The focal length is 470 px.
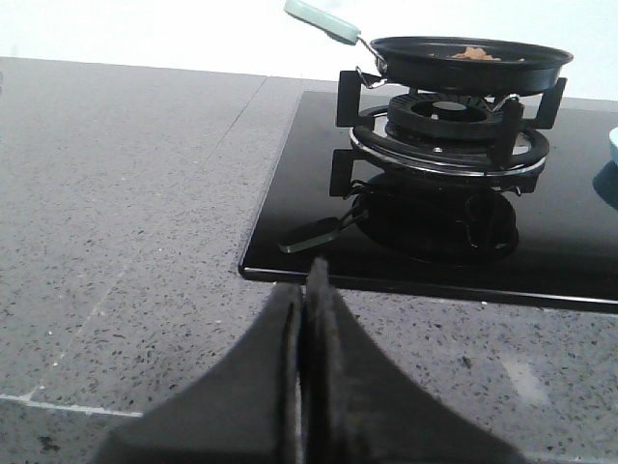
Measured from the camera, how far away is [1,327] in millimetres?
209

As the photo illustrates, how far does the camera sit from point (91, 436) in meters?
0.167

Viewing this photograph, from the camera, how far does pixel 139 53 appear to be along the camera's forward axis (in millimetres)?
708

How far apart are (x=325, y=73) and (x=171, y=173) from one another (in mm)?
402

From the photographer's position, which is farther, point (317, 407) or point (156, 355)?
point (156, 355)

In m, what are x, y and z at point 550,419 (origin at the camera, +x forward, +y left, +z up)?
(0.182, -0.092, -0.079)

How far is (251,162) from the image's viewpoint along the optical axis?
1.300ft

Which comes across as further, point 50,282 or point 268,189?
point 268,189

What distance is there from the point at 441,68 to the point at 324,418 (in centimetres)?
31.4

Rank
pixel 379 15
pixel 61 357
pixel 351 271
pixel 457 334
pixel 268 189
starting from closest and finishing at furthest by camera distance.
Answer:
pixel 61 357 < pixel 457 334 < pixel 351 271 < pixel 268 189 < pixel 379 15

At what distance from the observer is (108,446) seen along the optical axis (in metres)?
0.053

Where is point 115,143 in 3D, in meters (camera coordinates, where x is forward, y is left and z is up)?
(0.419, 0.171, 0.059)

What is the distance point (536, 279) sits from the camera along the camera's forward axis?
26.0 centimetres

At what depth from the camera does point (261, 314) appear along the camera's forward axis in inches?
4.19

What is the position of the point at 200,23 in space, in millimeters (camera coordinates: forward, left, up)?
(682, 157, 267)

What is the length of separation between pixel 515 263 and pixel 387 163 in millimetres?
144

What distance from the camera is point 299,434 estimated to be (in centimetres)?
10.0

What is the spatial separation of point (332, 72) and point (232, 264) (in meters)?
0.507

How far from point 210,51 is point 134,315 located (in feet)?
1.840

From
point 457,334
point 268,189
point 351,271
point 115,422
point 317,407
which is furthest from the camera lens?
point 268,189

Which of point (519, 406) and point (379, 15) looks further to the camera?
point (379, 15)

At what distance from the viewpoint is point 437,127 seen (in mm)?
389

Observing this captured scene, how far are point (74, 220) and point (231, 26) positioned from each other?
0.473 metres
